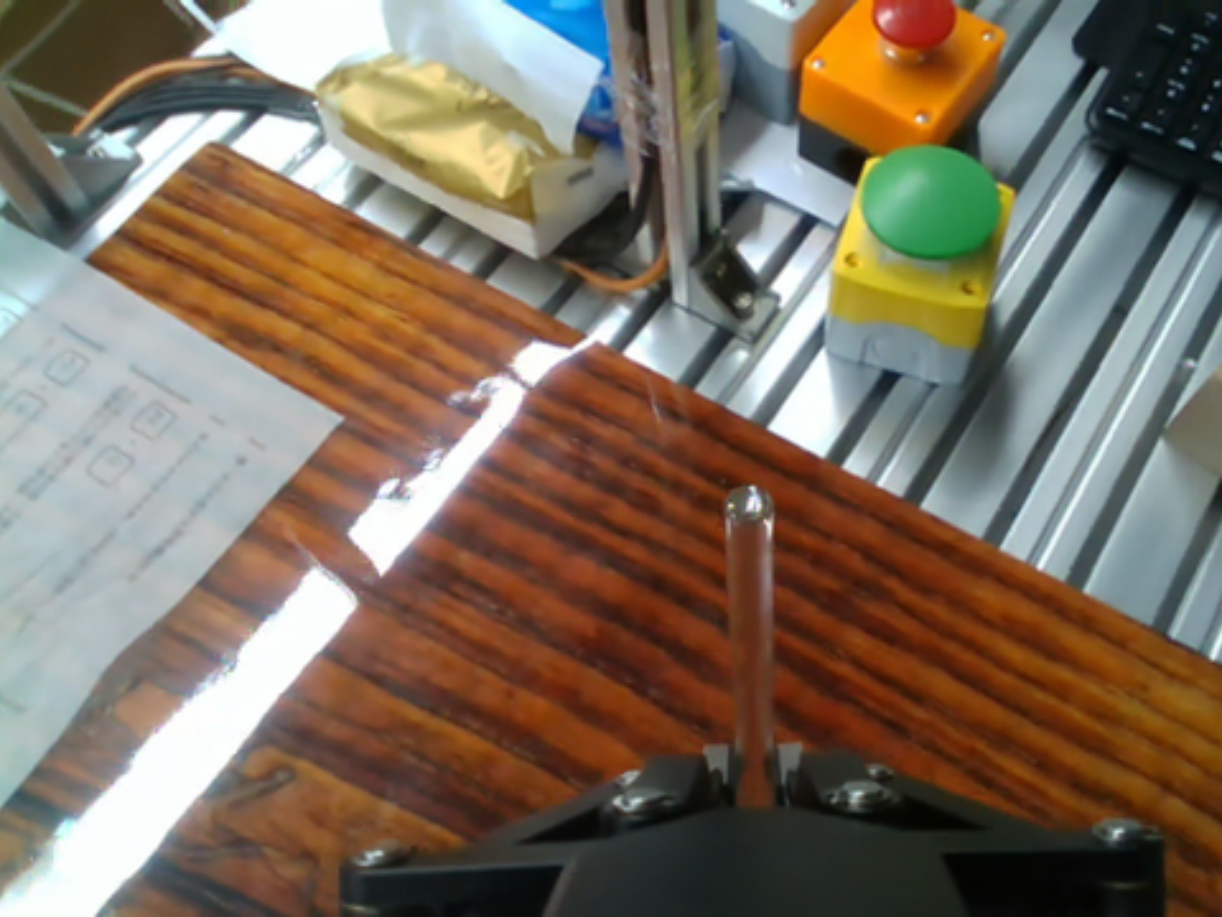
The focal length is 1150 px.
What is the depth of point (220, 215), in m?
0.58
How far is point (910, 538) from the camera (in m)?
0.51
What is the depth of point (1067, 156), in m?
0.62
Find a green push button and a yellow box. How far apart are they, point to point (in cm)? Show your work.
Green push button: at (933, 207), depth ≈ 48.7 cm
Yellow box: at (922, 294), depth ≈ 49.6 cm
Offset across the image ≈ 3.6 cm
Depth offset = 49.6 − 48.7 = 0.9 cm
Distance = √(offset across the image² + depth offset²) = √(3.6² + 0.9²) = 3.7 cm
